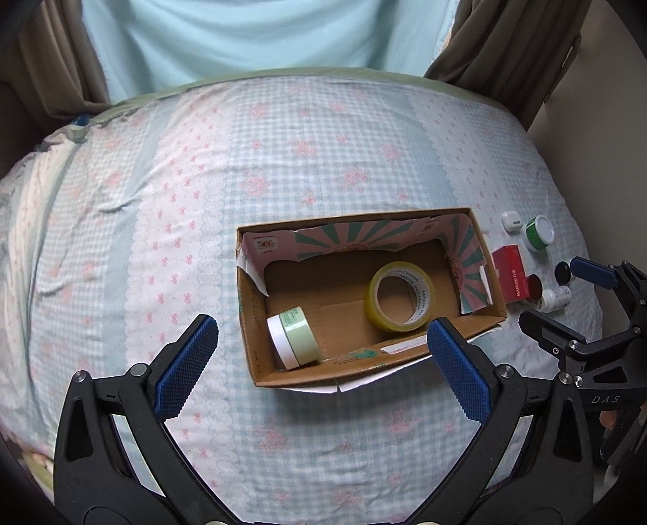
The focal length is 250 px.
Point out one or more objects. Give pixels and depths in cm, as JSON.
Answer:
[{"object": "white lid", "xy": [282, 344], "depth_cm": 25.3}, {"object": "red carton", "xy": [512, 275], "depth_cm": 34.5}, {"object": "blue-and-pink checked sheet", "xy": [283, 162], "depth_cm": 42.8}, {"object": "white earbud case", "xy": [510, 221], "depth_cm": 41.3}, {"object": "open cardboard box", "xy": [483, 255], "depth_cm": 29.0}, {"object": "green-and-white jar", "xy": [538, 232], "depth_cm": 37.1}]

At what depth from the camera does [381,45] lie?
2.213 ft

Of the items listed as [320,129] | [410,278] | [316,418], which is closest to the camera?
[316,418]

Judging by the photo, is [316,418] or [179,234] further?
[179,234]

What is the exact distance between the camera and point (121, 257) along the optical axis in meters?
0.333

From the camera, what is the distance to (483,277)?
0.289 m

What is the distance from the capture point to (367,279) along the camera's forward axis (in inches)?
14.10

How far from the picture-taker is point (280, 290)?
0.339 m

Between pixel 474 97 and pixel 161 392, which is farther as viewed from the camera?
pixel 474 97

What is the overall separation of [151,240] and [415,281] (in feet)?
1.410

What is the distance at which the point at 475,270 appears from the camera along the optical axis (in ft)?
1.013

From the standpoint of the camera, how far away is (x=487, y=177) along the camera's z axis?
46.6 cm

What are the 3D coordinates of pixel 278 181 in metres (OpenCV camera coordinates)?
(-0.078, -0.113, 0.411)

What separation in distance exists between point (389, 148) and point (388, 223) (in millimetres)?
236

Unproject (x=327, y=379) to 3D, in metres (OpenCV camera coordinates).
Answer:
(0.003, 0.130, 0.221)

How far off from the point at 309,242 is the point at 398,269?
0.129 meters

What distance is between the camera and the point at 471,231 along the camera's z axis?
31.0 centimetres

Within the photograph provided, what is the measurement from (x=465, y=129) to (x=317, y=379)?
2.137ft
